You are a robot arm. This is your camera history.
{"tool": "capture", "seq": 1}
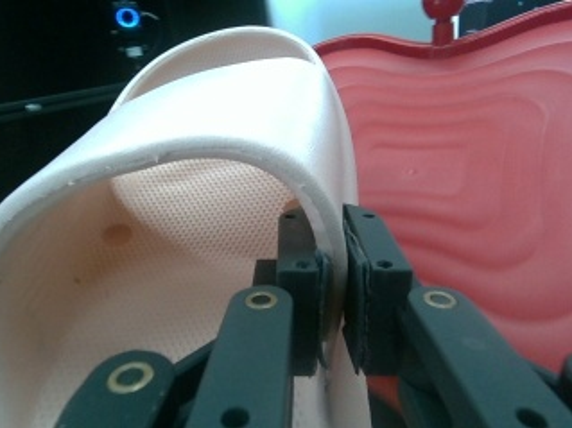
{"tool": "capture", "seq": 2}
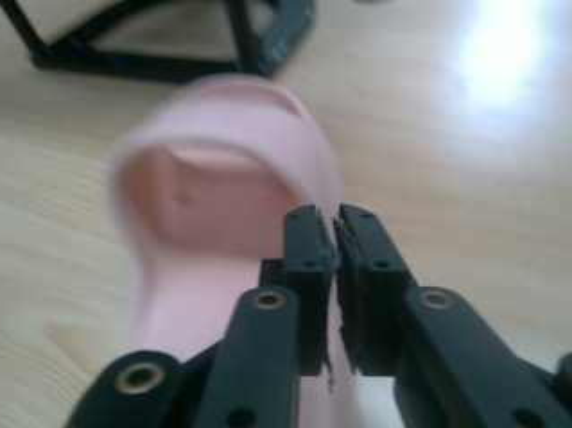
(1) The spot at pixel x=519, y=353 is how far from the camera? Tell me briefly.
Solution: About 15.9 cm from the camera.
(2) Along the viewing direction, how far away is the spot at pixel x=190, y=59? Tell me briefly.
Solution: Its depth is about 33.7 cm.
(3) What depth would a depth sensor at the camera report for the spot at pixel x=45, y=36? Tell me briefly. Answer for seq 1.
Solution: I'd estimate 100.6 cm.
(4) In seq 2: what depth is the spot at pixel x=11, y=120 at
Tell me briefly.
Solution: Depth: 33.8 cm.
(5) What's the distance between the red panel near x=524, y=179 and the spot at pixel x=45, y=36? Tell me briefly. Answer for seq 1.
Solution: Around 117.1 cm.
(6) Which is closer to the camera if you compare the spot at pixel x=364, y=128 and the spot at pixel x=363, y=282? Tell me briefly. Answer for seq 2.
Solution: Going with the spot at pixel x=363, y=282.
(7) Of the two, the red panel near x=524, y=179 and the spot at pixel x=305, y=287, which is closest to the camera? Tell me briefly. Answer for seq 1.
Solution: The spot at pixel x=305, y=287, by the look of it.
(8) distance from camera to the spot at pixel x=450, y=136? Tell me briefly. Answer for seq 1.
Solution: That's 26.0 cm.
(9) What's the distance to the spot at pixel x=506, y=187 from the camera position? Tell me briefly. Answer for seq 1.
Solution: I'd say 22.9 cm.
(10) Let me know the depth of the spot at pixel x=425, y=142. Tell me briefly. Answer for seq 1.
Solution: Roughly 26.7 cm.
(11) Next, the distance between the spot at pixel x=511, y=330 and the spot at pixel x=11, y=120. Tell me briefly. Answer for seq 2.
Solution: About 39.8 cm, straight-line.
